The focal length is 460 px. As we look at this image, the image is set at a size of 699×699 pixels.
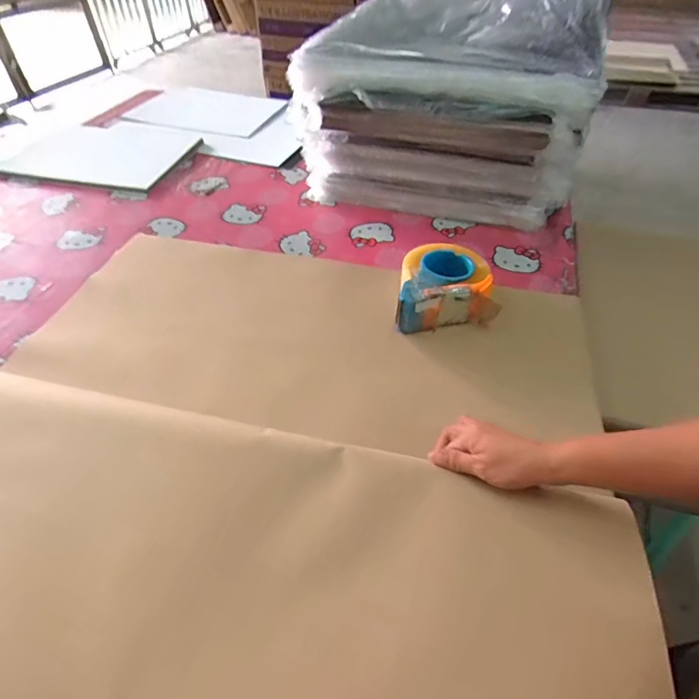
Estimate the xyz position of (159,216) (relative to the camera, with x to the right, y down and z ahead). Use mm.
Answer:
(-365, -256, 879)

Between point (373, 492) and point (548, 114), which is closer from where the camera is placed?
point (373, 492)

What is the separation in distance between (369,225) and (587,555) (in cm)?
62.3

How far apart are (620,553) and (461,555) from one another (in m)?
0.14

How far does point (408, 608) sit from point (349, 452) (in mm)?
146

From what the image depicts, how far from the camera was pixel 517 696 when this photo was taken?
14.65 inches

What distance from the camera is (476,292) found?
630 mm

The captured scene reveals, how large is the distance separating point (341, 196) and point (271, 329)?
0.36 metres

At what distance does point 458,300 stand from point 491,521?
11.97 inches

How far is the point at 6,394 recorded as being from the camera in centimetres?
50.9

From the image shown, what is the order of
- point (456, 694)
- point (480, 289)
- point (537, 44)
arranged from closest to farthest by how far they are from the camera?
point (456, 694)
point (480, 289)
point (537, 44)

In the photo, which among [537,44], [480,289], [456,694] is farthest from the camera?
[537,44]

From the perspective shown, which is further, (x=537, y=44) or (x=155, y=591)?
(x=537, y=44)

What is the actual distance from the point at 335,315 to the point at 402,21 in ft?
2.11

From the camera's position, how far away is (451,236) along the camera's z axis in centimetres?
82.2

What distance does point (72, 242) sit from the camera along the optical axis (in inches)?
31.96

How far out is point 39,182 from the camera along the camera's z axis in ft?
3.21

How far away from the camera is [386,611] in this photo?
0.41 metres

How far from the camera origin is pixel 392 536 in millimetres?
433

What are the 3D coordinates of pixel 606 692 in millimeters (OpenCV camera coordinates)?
(198, 263, 362)

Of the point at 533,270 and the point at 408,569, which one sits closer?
the point at 408,569

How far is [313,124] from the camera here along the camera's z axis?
82.2 centimetres

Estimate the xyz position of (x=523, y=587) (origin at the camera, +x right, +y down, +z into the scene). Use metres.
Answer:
(0.151, 0.206, 0.405)
